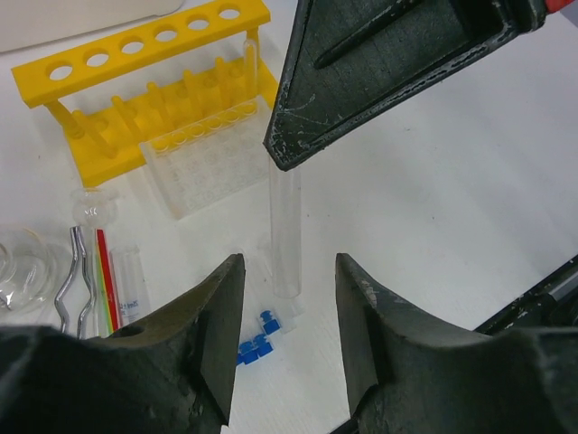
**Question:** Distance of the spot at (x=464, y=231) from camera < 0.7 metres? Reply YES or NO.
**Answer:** YES

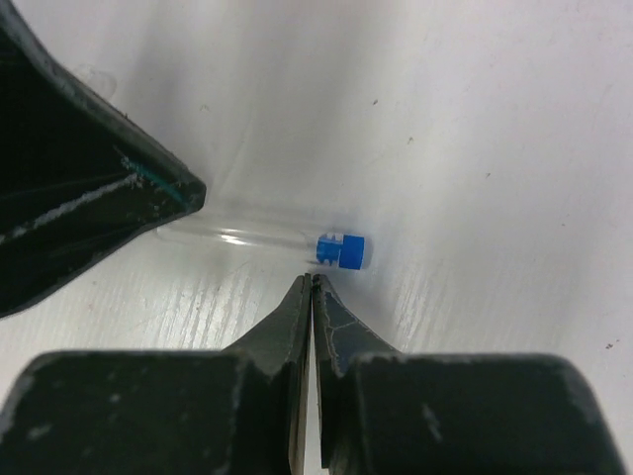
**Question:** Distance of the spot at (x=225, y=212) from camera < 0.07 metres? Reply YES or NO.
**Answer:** NO

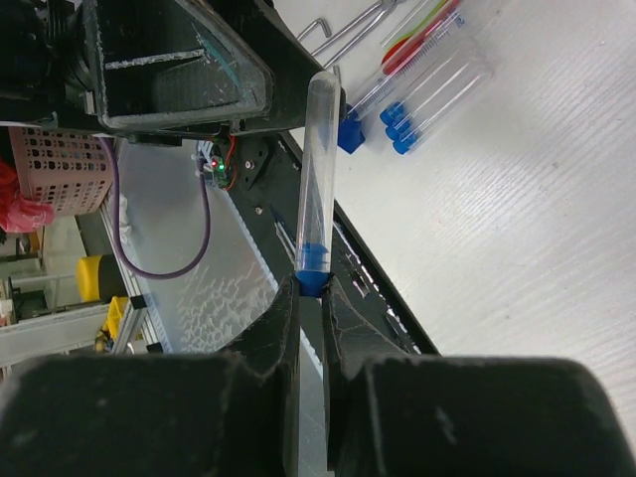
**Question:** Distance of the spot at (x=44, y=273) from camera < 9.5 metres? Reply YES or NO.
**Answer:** YES

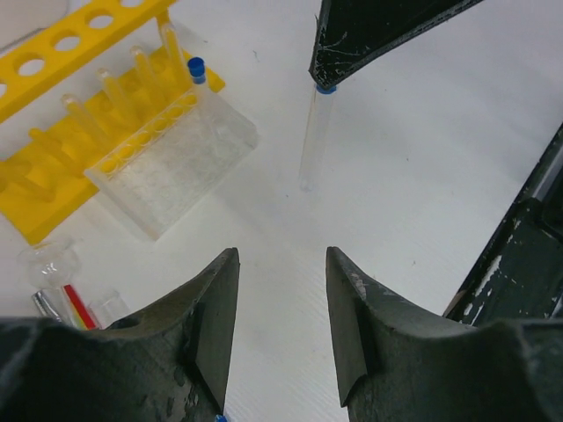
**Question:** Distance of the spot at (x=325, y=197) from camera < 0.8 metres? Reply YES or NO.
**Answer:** YES

